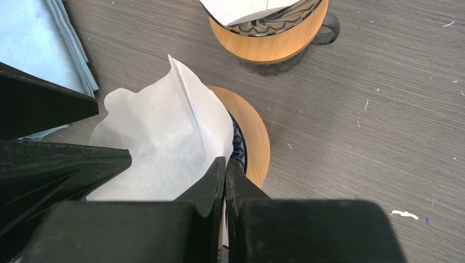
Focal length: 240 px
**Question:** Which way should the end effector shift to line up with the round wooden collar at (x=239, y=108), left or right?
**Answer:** Right.

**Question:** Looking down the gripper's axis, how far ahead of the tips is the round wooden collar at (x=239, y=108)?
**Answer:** 7.0 centimeters.

